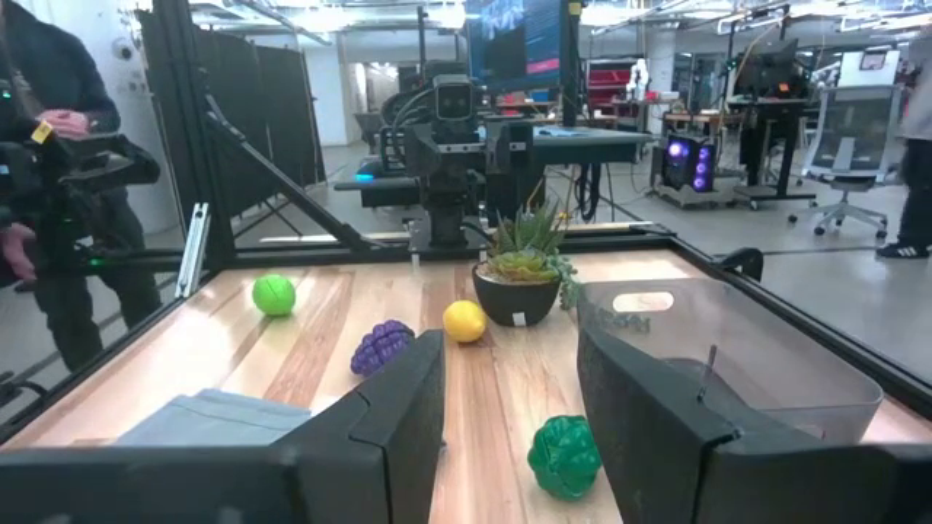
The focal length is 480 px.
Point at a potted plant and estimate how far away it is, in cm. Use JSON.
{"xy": [526, 274], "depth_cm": 50.2}
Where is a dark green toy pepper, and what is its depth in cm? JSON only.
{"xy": [564, 460], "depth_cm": 28.8}
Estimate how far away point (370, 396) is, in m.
0.072
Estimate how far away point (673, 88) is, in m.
4.765
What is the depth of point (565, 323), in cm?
53.4
